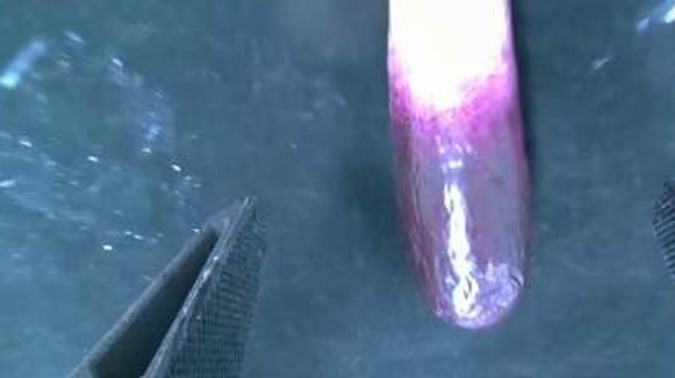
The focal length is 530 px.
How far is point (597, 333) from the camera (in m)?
0.254
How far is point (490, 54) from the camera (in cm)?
14.0
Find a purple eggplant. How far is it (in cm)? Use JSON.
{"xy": [461, 177], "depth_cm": 15.6}
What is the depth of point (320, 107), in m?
0.177
